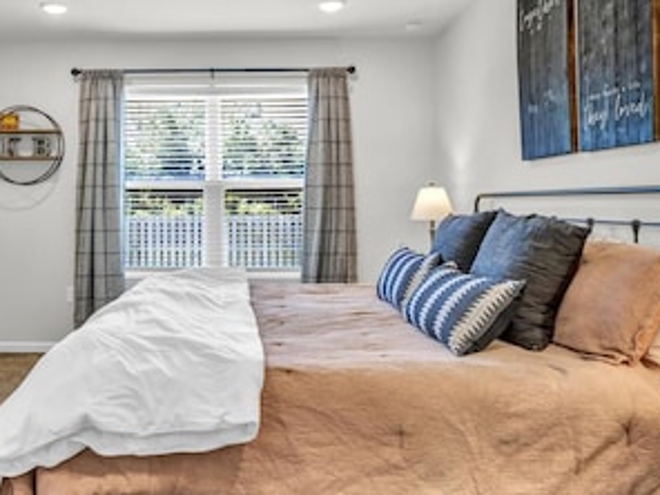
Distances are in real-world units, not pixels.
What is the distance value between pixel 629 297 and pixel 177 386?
145cm

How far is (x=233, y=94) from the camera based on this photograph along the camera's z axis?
16.0 ft

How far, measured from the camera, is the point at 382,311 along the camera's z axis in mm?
2961

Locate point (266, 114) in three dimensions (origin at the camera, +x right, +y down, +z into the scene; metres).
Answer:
(-0.53, -1.06, 4.94)

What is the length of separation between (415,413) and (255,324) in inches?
31.0

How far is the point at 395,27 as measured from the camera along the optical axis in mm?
4699

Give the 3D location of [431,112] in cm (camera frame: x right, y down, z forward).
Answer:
(76, -107, 507)

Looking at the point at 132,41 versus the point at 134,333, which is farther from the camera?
the point at 132,41

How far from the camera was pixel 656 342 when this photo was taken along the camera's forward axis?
2245 millimetres

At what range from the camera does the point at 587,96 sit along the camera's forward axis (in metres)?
2.93

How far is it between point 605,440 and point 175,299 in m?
1.62

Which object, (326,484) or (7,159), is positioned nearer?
(326,484)

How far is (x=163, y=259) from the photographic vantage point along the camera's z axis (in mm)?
4971

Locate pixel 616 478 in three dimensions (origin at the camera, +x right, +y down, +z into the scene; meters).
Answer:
(0.77, 0.63, 2.00)

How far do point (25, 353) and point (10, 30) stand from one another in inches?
97.4

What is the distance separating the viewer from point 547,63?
3.23m

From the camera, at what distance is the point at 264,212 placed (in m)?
5.03

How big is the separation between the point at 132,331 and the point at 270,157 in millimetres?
3059

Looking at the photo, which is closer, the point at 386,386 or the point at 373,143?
the point at 386,386

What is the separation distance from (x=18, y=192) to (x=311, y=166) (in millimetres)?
2307

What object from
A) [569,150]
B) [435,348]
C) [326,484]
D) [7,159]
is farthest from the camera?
[7,159]

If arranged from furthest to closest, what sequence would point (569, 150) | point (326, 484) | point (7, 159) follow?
1. point (7, 159)
2. point (569, 150)
3. point (326, 484)

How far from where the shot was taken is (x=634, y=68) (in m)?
2.61
